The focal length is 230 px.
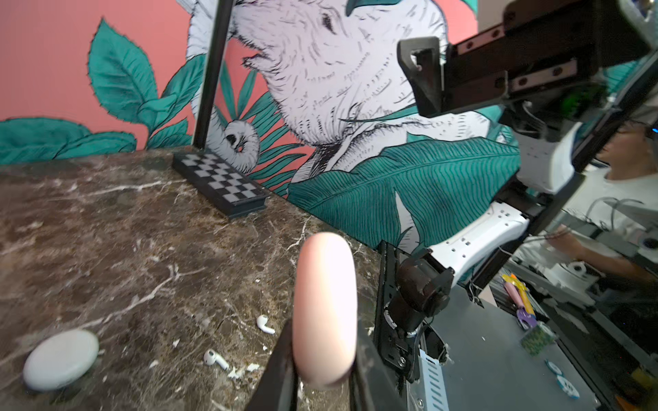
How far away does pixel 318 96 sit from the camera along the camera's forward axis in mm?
699

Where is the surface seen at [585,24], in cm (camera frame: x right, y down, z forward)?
(18.1, -11.1, 15.8)

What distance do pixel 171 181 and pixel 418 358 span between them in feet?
2.098

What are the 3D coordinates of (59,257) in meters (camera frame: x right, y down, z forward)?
(-0.360, 0.076, 0.316)

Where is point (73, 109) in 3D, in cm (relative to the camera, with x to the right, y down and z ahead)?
(-53.4, -17.8, 49.5)

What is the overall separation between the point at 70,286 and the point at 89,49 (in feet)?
1.523

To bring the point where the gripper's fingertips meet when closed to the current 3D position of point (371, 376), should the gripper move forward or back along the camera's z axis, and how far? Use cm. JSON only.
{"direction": "back", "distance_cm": 2.8}

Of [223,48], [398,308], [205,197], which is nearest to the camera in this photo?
[398,308]

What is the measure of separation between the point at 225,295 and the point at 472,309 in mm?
635

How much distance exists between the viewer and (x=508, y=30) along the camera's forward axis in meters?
0.184

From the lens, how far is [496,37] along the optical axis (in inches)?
7.78

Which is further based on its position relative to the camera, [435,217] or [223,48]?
[223,48]

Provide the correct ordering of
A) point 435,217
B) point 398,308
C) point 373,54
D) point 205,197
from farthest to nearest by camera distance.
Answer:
1. point 435,217
2. point 373,54
3. point 205,197
4. point 398,308

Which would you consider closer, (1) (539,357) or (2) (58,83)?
(2) (58,83)

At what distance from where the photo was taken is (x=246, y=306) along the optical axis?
0.367 metres

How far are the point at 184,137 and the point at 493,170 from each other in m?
0.956

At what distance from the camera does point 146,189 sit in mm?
504

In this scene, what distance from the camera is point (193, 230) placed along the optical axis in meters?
0.460

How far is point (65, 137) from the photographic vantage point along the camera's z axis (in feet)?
1.646

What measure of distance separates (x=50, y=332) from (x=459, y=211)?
2.684 ft

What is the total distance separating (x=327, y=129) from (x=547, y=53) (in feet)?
1.879

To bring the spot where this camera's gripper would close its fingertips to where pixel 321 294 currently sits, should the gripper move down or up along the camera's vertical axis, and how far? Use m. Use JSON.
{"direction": "up", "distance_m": 0.024}

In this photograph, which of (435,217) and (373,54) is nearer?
(373,54)

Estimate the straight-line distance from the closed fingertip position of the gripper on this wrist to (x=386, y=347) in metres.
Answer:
0.374

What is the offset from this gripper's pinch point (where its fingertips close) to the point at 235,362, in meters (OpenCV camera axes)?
(-0.110, 0.147, 0.202)

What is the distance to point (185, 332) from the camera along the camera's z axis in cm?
30.3

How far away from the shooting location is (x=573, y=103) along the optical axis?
0.249 m
